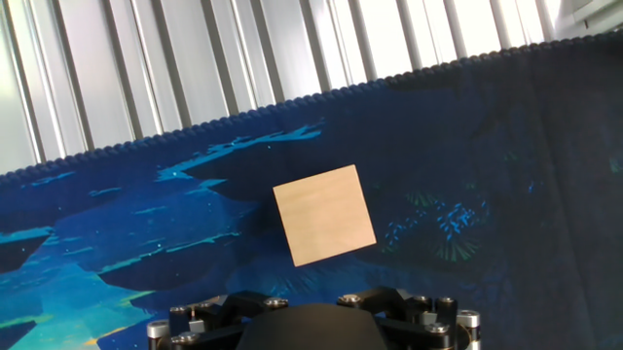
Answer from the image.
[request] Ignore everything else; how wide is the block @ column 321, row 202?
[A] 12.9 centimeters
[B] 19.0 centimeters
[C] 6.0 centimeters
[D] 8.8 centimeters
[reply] [C] 6.0 centimeters
